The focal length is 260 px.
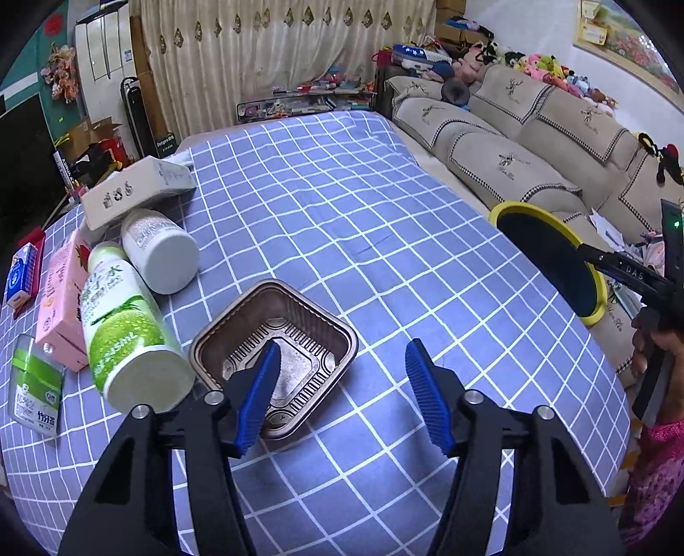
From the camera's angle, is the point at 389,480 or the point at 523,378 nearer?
the point at 389,480

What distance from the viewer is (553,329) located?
0.528 feet

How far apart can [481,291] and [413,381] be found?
11.6 cm

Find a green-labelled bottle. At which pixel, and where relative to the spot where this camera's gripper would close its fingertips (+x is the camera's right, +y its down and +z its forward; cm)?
[123,334], offset (-9.9, -1.1, -4.2)

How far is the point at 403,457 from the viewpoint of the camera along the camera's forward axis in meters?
0.114

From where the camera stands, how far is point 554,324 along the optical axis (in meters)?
0.164

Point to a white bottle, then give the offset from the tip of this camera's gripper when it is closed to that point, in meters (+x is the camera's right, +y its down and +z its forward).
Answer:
[161,252], offset (-0.114, -0.054, 0.010)

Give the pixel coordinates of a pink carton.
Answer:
(59, 300)

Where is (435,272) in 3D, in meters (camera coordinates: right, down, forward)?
(0.073, -0.007, 0.191)

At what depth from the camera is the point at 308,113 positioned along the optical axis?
2016mm

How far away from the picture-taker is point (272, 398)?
0.431ft

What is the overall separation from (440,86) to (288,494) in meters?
2.443

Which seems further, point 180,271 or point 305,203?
point 305,203

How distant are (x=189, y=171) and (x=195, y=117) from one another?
2.609 m

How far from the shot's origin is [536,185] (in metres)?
0.845

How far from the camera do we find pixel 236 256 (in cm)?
19.3

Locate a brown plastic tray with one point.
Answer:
(296,324)

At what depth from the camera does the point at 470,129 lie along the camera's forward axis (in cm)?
120.8

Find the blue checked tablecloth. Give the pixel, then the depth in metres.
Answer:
[342,206], 0.235 metres

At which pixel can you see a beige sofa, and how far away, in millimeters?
(512, 128), 1309 millimeters

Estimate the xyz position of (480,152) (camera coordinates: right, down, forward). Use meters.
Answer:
(0.722, -0.663, 1.093)

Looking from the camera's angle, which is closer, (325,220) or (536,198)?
(325,220)

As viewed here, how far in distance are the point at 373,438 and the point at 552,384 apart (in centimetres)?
13.7
